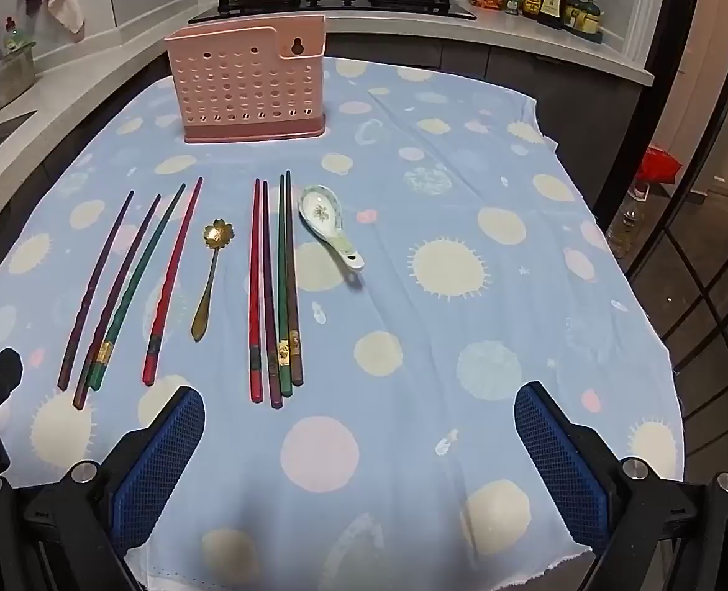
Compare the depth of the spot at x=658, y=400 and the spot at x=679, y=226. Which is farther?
The spot at x=679, y=226
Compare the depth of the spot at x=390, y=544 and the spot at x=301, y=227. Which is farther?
The spot at x=301, y=227
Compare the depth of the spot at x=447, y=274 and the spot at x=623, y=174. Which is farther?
The spot at x=623, y=174
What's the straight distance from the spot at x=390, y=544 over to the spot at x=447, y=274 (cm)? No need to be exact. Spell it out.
Twenty-one centimetres
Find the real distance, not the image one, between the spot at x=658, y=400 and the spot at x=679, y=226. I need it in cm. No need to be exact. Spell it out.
Two hundred seven centimetres
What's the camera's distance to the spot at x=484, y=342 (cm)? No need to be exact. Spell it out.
Twenty-seven centimetres
